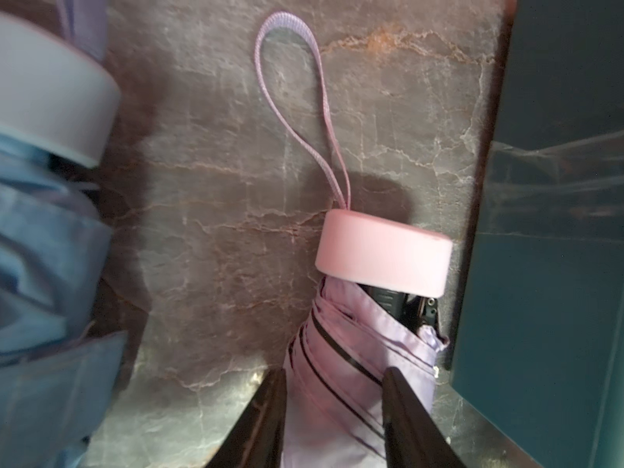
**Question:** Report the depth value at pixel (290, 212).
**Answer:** 115 mm

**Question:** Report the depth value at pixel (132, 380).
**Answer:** 105 mm

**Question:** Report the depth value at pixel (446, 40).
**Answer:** 128 mm

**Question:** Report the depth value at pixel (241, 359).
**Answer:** 115 mm

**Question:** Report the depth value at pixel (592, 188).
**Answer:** 88 mm

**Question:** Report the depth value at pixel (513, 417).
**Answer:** 102 mm

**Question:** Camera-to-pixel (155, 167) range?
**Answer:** 101 mm

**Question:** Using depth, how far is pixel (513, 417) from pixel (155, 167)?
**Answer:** 169 mm

